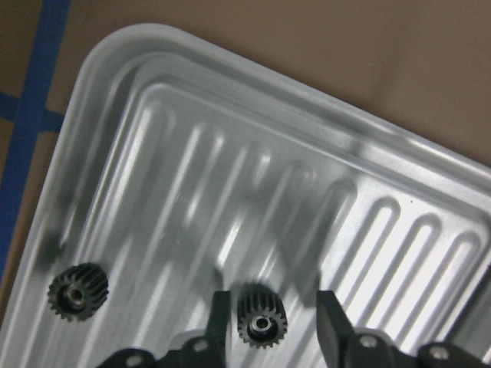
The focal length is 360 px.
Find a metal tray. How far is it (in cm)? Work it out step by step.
Pixel: (207, 174)
Edge pixels: (44, 184), (458, 312)
Size in pixels = √((458 - 44)² + (312 - 184)²) = 433 px
Real size ≈ 19.0 cm
Distance from the camera = focal length · real size / size in pixels = 360 · 19.0 / 433 = 15.8 cm
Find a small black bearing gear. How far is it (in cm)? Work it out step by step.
Pixel: (77, 293)
Edge pixels: (61, 274), (96, 309)
Size in pixels = √((96 - 61)² + (309 - 274)²) = 49 px
Real size ≈ 2.0 cm
Distance from the camera = focal length · real size / size in pixels = 360 · 2.0 / 49 = 14.7 cm
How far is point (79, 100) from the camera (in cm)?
13.4
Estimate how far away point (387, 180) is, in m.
0.150
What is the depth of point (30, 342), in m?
0.162
